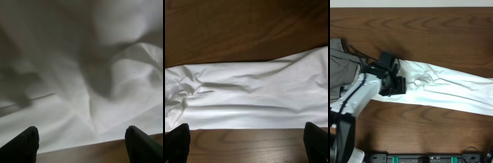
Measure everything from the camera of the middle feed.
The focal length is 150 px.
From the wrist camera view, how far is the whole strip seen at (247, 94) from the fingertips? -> 29.9cm
